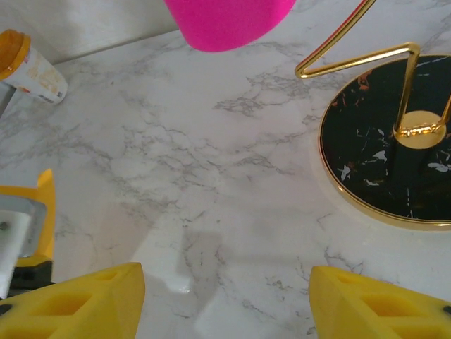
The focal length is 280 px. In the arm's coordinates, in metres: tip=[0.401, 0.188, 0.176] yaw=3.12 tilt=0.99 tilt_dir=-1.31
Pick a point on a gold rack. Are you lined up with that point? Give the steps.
Gold rack: at (373, 162)
Spot straight below the gripper: (308, 305)
Gap right in the picture ≈ 0.071 m
Gap up in the picture ≈ 0.103 m
Picture right, in the arm's axes = (cos(yaw), sin(yaw)) = (cos(3.12), sin(3.12)) = (-1.000, 0.022)
Picture up, in the arm's axes = (-sin(yaw), cos(yaw)) = (-0.022, -1.000)
Move = gap right × picture right + gap up × picture up = 0.071 × (-1.000, 0.022) + 0.103 × (-0.022, -1.000) = (-0.073, -0.101) m
New position = tip + move = (0.401, 0.188) + (-0.073, -0.101) = (0.328, 0.087) m
Length of the move = √((-0.073)² + (-0.101)²) = 0.125 m
Lined up (within 0.02 m)? 0.125 ≥ 0.02, so no
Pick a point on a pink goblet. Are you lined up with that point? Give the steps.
Pink goblet: at (225, 21)
Spot straight below the gripper: (308, 305)
Gap right in the picture ≈ 0.000 m
Gap up in the picture ≈ 0.141 m
Picture right, in the arm's axes = (cos(yaw), sin(yaw)) = (cos(3.12), sin(3.12)) = (-1.000, 0.022)
Picture up, in the arm's axes = (-sin(yaw), cos(yaw)) = (-0.022, -1.000)
Move = gap right × picture right + gap up × picture up = 0.000 × (-1.000, 0.022) + 0.141 × (-0.022, -1.000) = (-0.003, -0.141) m
New position = tip + move = (0.401, 0.188) + (-0.003, -0.141) = (0.398, 0.047) m
Length of the move = √((-0.003)² + (-0.141)²) = 0.141 m
Lined up (within 0.02 m)? 0.141 ≥ 0.02, so no
